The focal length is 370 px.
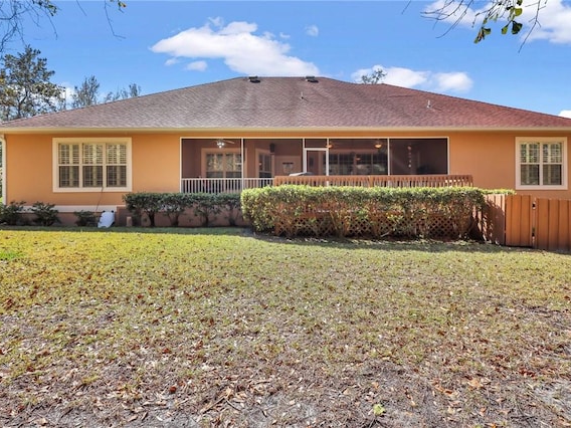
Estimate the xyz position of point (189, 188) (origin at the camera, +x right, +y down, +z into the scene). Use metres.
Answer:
(-3.49, -0.94, 13.48)

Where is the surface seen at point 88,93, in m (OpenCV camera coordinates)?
(-17.79, -10.88, 33.63)

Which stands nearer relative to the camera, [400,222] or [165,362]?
[165,362]

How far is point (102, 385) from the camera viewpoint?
271cm

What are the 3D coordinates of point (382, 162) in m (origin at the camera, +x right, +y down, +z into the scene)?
(4.62, -2.46, 17.47)

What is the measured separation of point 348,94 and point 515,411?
15.8 m

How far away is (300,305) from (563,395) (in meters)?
2.47

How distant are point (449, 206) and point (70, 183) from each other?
40.7 ft

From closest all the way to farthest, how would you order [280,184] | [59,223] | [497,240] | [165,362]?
[165,362] < [497,240] < [280,184] < [59,223]

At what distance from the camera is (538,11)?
3.03m

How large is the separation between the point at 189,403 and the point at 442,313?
9.25ft

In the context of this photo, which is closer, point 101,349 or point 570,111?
point 101,349

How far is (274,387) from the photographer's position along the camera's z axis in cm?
269

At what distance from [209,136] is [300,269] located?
27.9 ft

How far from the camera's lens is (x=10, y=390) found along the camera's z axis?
8.68ft

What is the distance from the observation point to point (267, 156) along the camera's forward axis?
1703cm

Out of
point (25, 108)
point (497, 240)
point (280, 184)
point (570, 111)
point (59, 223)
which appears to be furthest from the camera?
point (25, 108)

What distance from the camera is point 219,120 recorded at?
1328cm

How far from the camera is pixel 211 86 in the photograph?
1733 cm

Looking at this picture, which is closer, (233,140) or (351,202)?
(351,202)

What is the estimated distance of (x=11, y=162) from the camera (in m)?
12.8

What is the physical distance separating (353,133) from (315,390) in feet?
37.8

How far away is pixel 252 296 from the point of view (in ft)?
15.0
